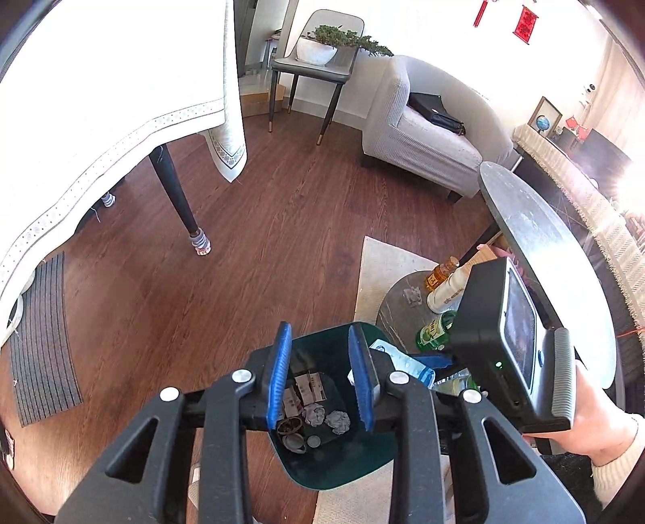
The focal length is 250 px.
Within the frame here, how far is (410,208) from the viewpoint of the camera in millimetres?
1114

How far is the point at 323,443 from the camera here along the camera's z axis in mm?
472

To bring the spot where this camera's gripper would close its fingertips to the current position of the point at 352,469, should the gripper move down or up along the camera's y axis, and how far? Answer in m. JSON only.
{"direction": "down", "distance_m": 0.264}

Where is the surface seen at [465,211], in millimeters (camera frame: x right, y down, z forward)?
(877, -339, 1284)

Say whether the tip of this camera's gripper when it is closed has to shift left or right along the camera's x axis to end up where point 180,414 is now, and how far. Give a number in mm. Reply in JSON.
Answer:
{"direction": "left", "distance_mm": 44}

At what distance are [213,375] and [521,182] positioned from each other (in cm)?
85.8

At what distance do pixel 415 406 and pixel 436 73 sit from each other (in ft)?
5.591

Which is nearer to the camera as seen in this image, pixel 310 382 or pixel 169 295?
pixel 310 382

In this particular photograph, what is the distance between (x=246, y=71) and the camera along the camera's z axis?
6.713ft

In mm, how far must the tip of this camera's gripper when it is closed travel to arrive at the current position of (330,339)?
291

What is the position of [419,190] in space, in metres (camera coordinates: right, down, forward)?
(0.550, -0.422, 1.249)

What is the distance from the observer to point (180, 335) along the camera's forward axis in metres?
0.553

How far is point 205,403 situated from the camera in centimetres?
6.9

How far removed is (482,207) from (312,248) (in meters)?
1.330

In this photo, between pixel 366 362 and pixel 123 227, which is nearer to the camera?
pixel 366 362

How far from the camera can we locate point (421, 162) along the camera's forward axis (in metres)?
1.064

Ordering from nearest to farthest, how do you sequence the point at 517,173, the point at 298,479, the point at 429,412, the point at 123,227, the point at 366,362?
the point at 429,412
the point at 366,362
the point at 298,479
the point at 123,227
the point at 517,173

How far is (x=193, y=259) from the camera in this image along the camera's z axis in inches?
27.09

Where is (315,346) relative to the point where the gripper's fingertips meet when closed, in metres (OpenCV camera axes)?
(-0.008, 0.102, 0.283)

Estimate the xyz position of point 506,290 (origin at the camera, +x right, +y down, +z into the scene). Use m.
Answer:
(0.109, 0.013, 0.114)

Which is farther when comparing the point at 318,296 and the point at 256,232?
the point at 256,232

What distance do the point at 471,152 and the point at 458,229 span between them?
409mm

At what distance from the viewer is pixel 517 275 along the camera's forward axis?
0.439 ft

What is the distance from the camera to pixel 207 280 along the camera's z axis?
26.14 inches

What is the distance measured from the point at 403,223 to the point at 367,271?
1.183ft

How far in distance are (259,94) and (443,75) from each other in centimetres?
122.6

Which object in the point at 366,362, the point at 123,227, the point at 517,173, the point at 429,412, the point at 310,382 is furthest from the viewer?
the point at 517,173
